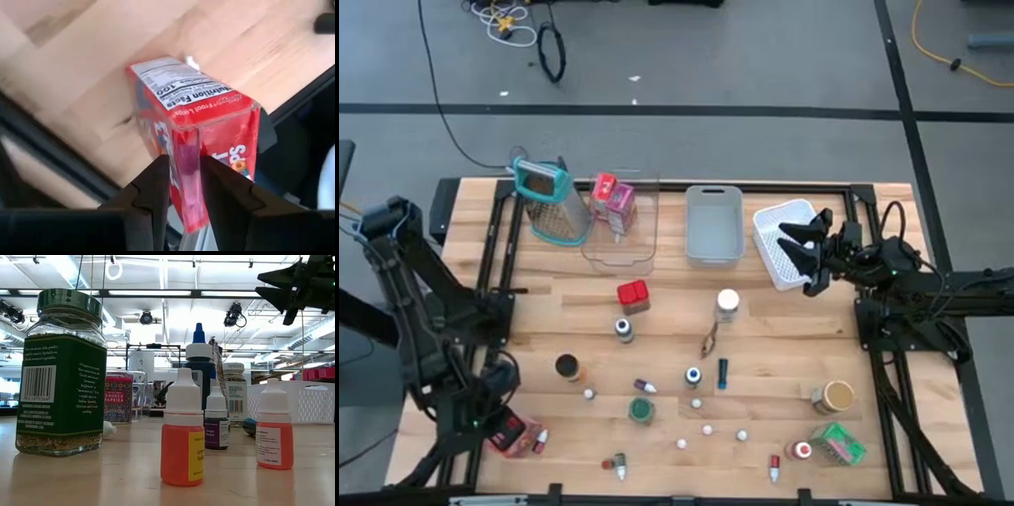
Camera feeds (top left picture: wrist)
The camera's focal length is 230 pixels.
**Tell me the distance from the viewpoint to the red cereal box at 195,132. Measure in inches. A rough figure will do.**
4 in

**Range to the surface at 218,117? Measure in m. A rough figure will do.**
0.10 m

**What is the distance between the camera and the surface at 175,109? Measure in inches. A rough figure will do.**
4 in

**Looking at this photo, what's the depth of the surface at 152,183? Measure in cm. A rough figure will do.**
7 cm

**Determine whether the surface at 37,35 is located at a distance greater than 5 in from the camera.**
Yes

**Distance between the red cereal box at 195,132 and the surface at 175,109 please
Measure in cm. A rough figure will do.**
2 cm

